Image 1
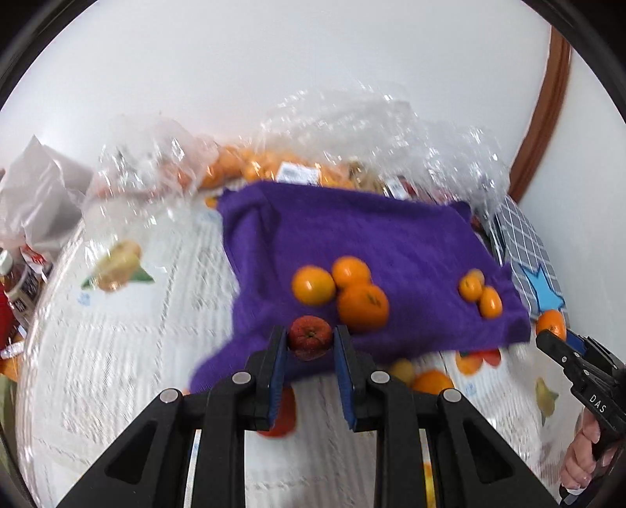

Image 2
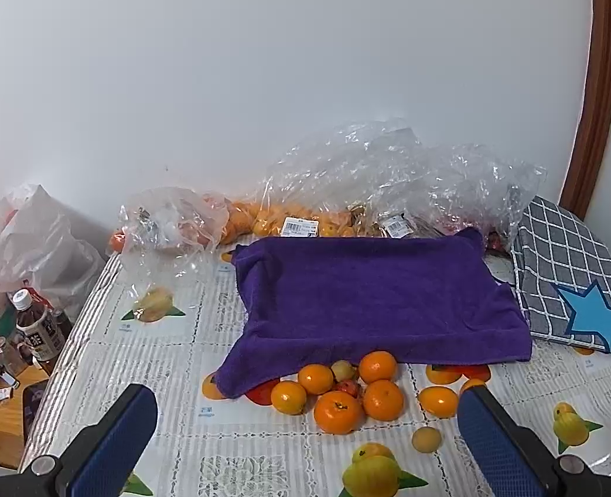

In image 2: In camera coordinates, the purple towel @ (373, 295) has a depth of 48.1 cm.
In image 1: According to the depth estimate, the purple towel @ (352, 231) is 29.4 cm from the camera.
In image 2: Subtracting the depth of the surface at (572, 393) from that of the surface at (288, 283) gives 16.7 cm.
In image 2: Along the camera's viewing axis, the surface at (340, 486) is 26.1 cm out.
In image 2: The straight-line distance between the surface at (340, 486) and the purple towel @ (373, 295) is 26.9 cm.
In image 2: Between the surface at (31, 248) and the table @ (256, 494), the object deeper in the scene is the surface at (31, 248).
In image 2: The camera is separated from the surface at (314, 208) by 60.4 cm.
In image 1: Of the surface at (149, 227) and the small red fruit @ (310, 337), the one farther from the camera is the surface at (149, 227).
